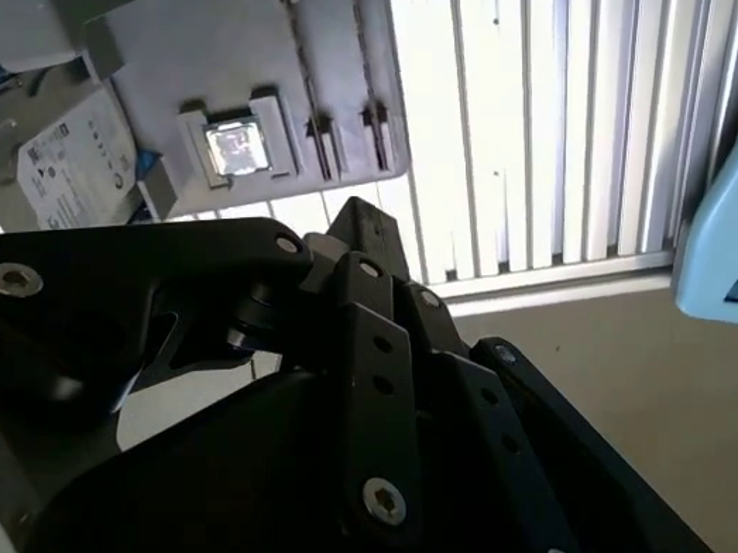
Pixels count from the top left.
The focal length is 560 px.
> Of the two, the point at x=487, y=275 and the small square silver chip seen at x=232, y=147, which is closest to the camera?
small square silver chip seen at x=232, y=147
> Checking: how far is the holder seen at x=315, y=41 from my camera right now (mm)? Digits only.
320
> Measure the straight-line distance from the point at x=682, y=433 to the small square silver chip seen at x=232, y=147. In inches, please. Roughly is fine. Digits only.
19
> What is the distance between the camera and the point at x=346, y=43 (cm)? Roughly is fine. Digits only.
32
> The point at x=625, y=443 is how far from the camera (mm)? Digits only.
550
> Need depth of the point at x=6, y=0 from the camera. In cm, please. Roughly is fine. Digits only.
18
